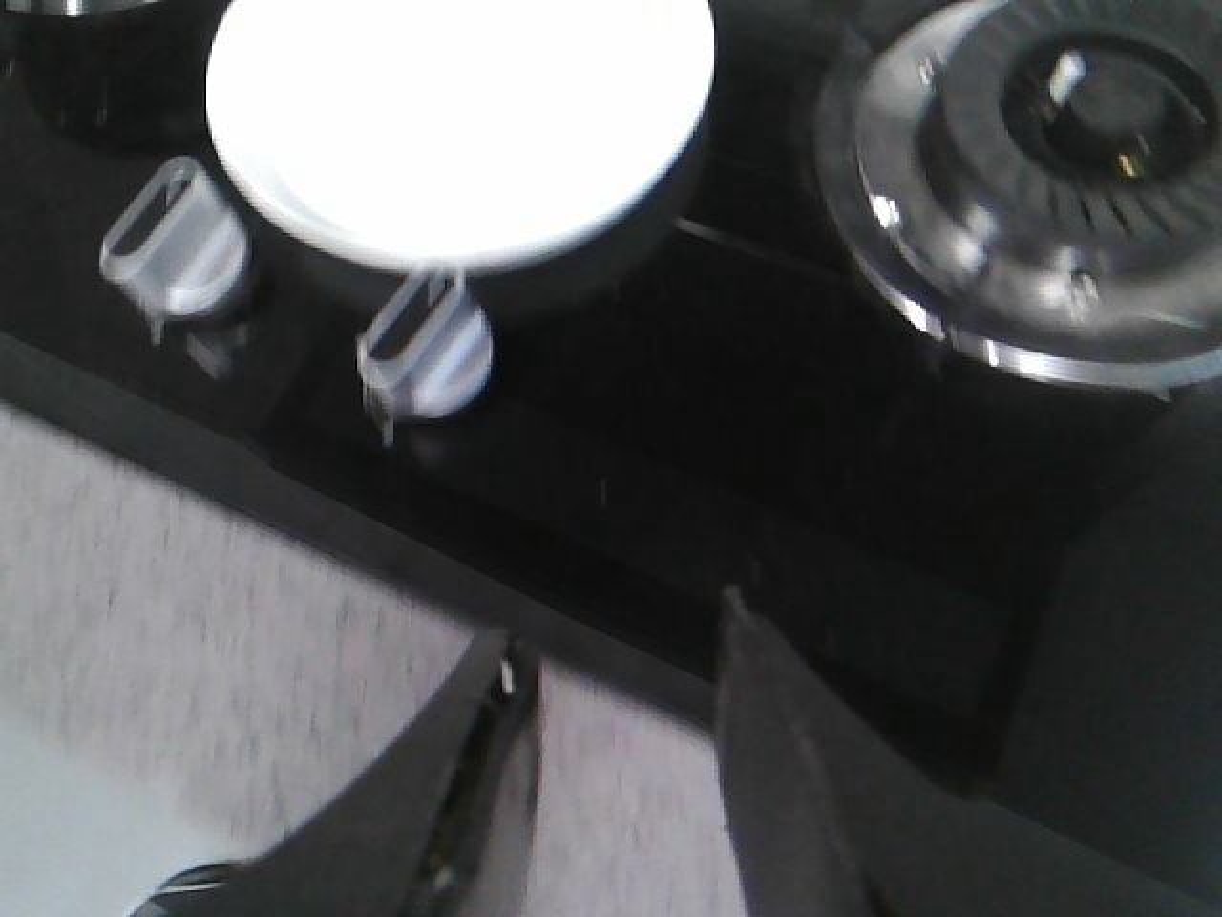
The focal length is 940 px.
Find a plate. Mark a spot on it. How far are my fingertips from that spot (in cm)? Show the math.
Where the fingertips would meet: pixel (629, 694), depth: about 11.7 cm
Plate: pixel (409, 134), depth: about 35.7 cm
Ahead = object depth - fingertip depth = 35.7 - 11.7 = 24.0 cm
Right of the fingertips: about -7.7 cm
Down from the fingertips: about -14.6 cm
Straight-line distance = sqrt(ahead^2 + right^2 + down^2) = sqrt(24.0^2 + (-7.7)^2 + (-14.6)^2) = 29.1 cm
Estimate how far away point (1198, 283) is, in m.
0.30
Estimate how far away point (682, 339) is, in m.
0.32
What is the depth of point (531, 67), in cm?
36.4
